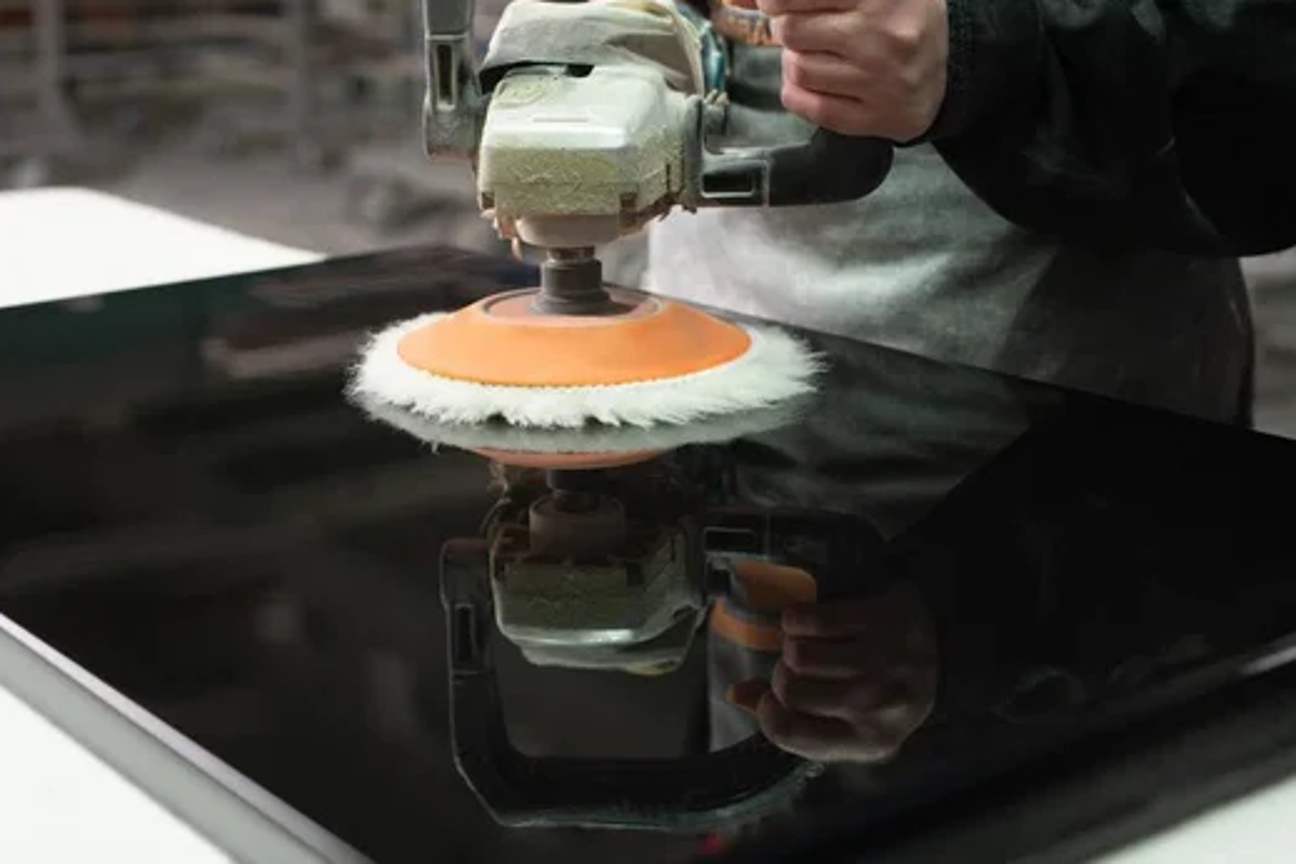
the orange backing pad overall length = 15.1 cm
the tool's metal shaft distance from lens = 117.6 cm
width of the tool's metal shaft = 3.1 cm
